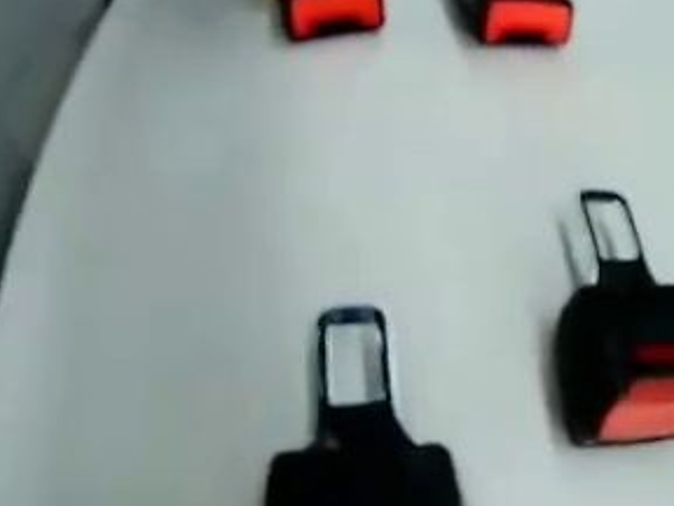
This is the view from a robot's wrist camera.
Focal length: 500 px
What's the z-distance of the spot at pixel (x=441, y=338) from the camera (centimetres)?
Looks like 15.4 cm.
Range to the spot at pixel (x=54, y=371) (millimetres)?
I'd estimate 157 mm.
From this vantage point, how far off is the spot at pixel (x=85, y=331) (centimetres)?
It's 16.5 cm away.
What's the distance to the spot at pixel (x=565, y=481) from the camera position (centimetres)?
Its depth is about 12.7 cm.
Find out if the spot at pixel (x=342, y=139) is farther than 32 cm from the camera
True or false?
False.
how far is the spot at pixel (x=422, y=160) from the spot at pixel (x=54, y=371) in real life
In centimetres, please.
16.2 cm
